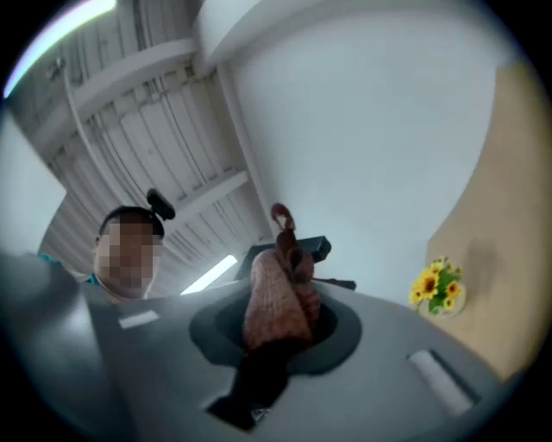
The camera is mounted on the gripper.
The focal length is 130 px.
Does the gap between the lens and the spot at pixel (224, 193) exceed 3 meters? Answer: no
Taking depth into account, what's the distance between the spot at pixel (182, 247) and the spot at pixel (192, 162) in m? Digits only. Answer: 1.23
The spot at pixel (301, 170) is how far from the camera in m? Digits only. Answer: 1.08
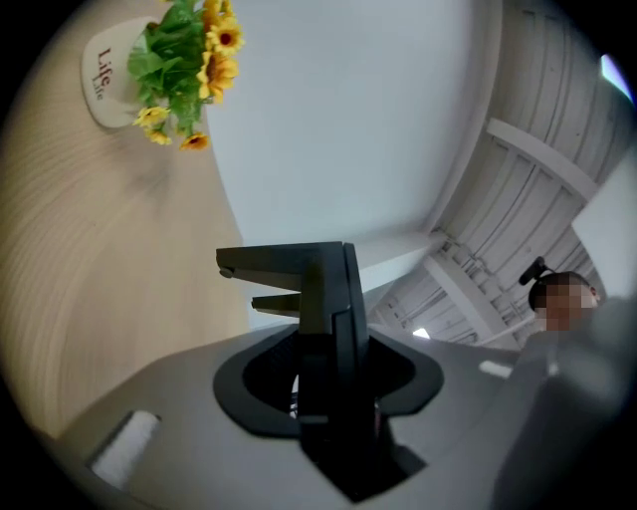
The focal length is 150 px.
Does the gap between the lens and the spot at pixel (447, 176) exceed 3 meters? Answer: no
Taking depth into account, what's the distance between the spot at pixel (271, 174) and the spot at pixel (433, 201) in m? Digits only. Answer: 1.51
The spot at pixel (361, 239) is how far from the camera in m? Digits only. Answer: 1.28
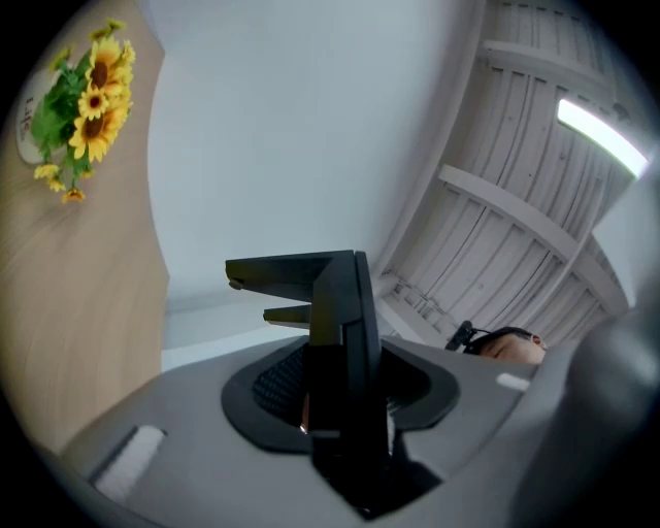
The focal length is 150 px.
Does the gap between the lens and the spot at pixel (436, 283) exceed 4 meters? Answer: no
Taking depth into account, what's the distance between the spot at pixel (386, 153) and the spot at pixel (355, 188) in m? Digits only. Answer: 0.34
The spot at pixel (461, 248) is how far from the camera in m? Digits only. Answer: 1.32
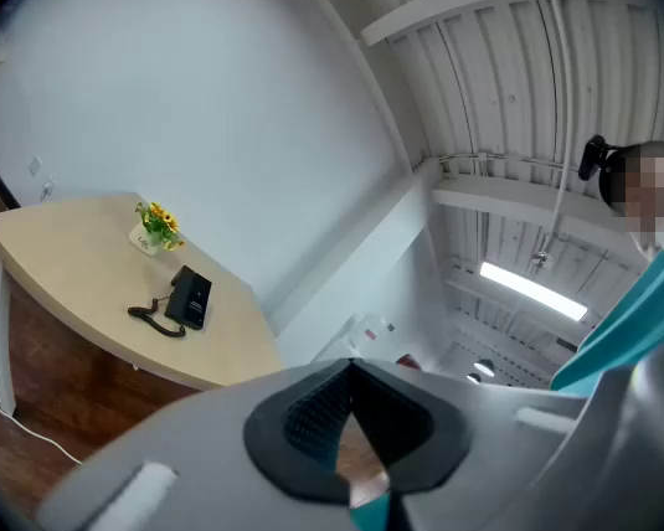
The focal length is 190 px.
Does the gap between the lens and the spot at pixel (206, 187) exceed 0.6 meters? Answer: yes
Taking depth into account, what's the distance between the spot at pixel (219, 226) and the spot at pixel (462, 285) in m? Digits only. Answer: 3.38
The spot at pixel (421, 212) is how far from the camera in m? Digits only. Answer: 1.74
